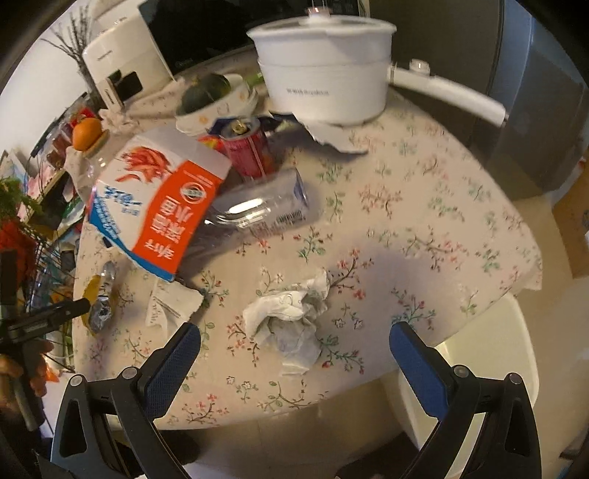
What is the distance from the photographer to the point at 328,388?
0.18 metres

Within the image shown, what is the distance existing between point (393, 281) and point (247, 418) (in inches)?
7.91

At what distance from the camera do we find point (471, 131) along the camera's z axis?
330mm

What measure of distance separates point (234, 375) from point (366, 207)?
0.23 meters

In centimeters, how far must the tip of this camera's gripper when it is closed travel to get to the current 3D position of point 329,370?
9.2

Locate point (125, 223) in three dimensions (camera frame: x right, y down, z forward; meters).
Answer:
(-0.169, -0.035, 0.177)

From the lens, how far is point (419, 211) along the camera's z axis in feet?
0.78

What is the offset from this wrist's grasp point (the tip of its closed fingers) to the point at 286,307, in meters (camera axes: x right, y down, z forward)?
(-0.009, 0.001, 0.043)

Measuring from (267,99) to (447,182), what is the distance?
38.8 centimetres

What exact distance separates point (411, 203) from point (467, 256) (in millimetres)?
94

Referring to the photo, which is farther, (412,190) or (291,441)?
(291,441)

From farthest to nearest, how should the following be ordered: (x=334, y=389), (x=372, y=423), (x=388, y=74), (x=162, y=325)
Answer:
(x=372, y=423), (x=388, y=74), (x=162, y=325), (x=334, y=389)

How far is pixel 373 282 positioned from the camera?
8.46 inches

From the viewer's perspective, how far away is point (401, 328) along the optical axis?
95mm

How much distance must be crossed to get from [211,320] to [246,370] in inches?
2.62

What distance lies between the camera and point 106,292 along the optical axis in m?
0.24

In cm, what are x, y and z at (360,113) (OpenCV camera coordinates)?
(10.1, -22.8, 29.2)

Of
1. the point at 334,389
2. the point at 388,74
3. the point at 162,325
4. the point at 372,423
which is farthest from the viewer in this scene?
the point at 372,423

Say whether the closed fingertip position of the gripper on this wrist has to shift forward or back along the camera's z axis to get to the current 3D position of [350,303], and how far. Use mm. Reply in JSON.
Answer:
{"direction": "forward", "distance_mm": 81}

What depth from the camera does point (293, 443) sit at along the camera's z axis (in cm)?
39.3

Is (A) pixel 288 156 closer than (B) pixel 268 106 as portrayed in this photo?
Yes

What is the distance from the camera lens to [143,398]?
5.4cm

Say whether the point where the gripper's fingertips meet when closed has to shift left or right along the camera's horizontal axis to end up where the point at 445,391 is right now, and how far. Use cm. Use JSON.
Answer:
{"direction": "right", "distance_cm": 5.0}

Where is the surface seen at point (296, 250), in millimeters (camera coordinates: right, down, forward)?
(0, -9, 244)

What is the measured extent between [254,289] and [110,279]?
0.734 feet

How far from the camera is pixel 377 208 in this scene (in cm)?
24.9
